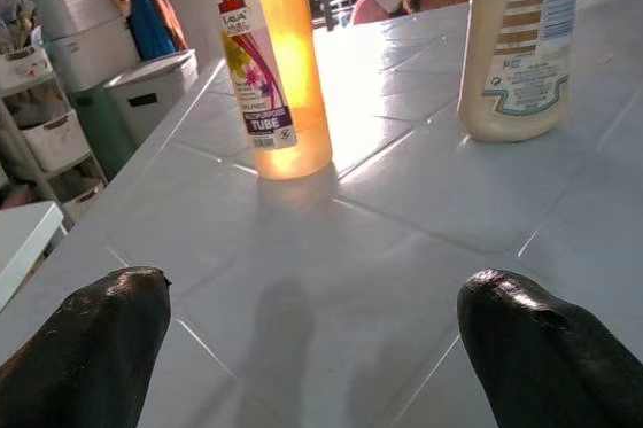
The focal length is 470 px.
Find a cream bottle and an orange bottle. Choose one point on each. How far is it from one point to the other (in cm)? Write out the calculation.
Cream bottle: at (518, 61), depth ≈ 25.0 cm
Orange bottle: at (284, 85), depth ≈ 27.3 cm
Gap across the image ≈ 12.6 cm
Depth gap = 27.3 - 25.0 = 2.3 cm
Total distance = sqrt(gap across the image^2 + depth gap^2) = sqrt(12.6^2 + 2.3^2) = 12.8 cm
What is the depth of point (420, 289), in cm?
19.6
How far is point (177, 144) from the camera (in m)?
0.43
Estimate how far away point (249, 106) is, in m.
0.28
